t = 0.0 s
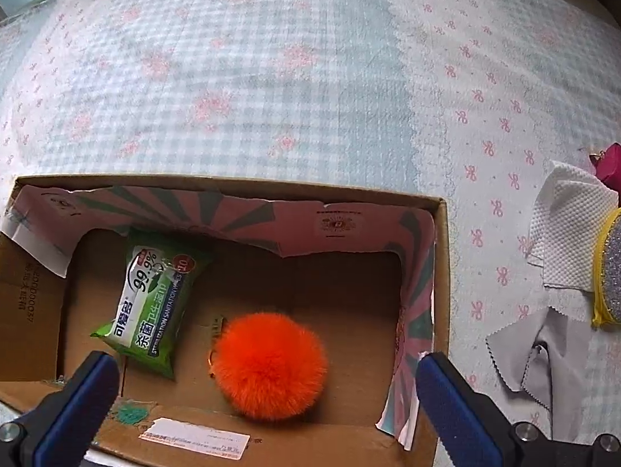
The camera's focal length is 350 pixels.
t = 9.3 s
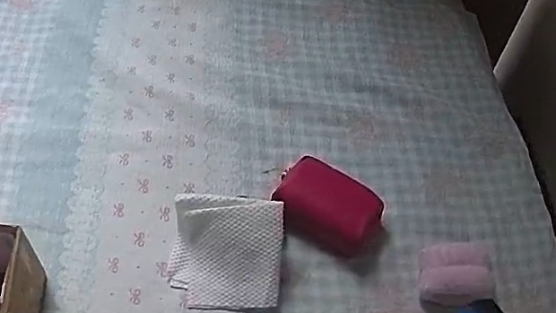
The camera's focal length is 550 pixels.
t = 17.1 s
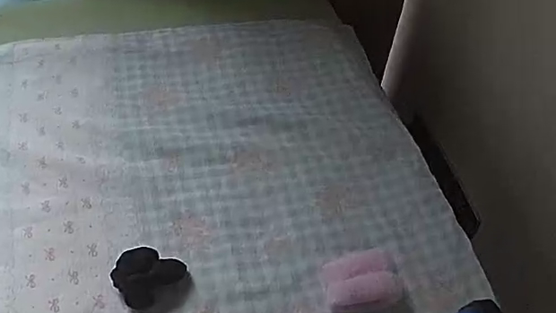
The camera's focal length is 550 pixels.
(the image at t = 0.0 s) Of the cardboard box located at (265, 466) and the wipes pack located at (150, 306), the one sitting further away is the wipes pack.
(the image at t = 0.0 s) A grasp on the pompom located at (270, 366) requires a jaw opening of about 8 centimetres.
